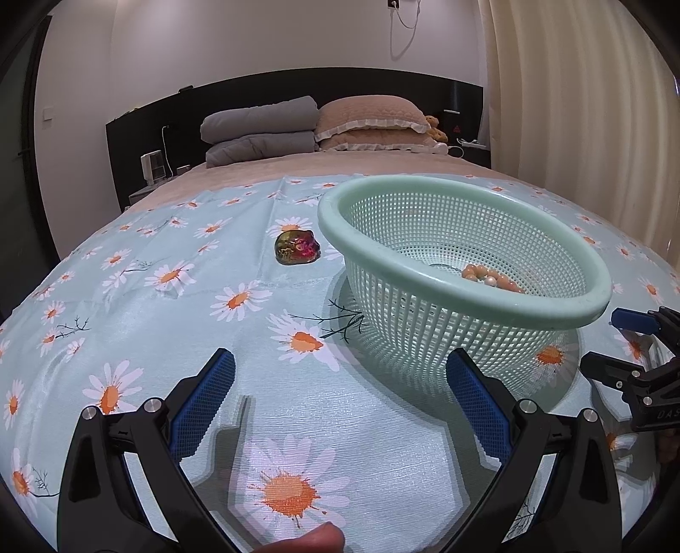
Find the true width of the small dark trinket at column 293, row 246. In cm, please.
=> 4.5 cm
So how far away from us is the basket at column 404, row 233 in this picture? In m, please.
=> 0.252 m
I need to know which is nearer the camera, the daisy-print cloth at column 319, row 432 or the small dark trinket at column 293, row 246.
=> the daisy-print cloth
